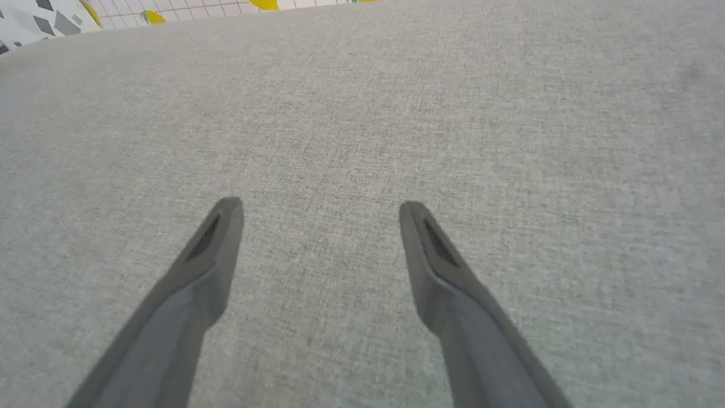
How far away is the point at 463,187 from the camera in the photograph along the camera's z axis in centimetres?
15.2

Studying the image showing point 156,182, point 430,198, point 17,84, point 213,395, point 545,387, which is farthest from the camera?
point 17,84

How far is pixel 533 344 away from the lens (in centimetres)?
11.4

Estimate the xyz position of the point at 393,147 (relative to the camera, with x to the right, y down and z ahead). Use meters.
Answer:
(0.013, -0.024, 0.172)

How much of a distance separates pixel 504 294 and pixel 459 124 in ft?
0.261

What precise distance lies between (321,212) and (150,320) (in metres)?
0.092

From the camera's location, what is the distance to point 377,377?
0.114 metres

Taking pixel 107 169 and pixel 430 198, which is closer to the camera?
pixel 430 198

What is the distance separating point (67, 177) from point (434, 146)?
0.194 m

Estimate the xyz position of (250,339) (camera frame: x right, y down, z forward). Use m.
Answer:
(-0.035, 0.043, 0.126)

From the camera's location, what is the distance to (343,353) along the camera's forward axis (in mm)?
119

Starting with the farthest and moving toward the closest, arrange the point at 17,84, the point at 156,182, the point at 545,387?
the point at 17,84, the point at 156,182, the point at 545,387

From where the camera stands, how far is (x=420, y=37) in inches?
9.41

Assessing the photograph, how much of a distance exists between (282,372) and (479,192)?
0.296 ft

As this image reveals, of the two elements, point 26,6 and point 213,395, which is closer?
point 213,395

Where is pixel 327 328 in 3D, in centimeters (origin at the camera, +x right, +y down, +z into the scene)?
(-1.1, 3.8, 12.5)

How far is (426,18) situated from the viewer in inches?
10.11

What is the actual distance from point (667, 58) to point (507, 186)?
11.1cm

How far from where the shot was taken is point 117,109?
23.8 cm

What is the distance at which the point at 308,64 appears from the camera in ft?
0.772

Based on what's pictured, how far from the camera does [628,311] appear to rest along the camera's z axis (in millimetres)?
117

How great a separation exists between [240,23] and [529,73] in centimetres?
23.1

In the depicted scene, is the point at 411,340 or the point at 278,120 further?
the point at 278,120
